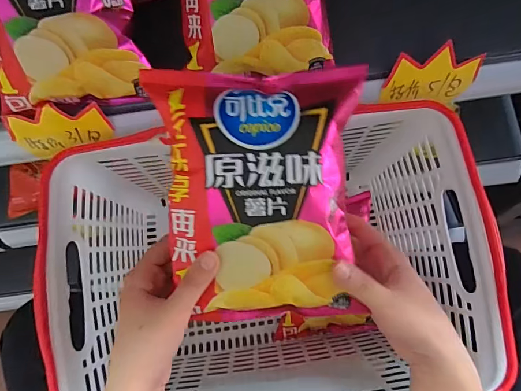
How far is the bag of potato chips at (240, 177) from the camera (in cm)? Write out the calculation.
Edges: (252, 76), (252, 318)
Real size ≈ 17.6 cm
Size in the image = 318 - 76 = 242 px
Focal length ≈ 370 px
Depth = focal length × real size / size in the image = 370 × 17.6 / 242 = 26.9 cm
